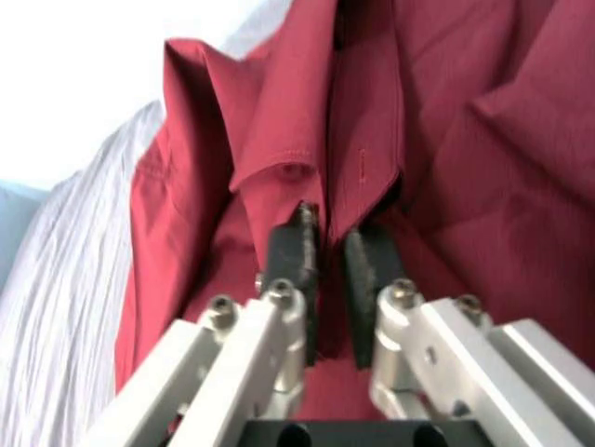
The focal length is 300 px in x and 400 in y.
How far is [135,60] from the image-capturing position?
0.552m

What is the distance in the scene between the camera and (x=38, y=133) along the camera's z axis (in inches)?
28.80

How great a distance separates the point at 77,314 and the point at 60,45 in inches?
14.43

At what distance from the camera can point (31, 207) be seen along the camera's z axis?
3.273 feet

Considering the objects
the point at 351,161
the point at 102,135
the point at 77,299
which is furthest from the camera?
the point at 102,135

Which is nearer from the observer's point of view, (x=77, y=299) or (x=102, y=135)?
(x=77, y=299)

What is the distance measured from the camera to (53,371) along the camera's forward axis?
47.8 cm

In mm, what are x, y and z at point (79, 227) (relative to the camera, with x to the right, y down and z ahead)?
(-444, 6, 613)

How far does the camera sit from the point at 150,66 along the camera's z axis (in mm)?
559

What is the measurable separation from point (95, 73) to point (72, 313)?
34.4 centimetres

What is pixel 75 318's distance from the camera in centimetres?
48.3

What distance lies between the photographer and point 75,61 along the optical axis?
0.568m

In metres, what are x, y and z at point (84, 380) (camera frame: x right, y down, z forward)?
(-0.293, 0.162, 0.411)

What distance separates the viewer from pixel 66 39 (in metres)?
0.536

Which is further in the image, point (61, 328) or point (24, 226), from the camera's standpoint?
point (24, 226)

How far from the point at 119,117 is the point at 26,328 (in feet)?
1.244

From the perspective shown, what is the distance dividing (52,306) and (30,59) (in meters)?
0.358
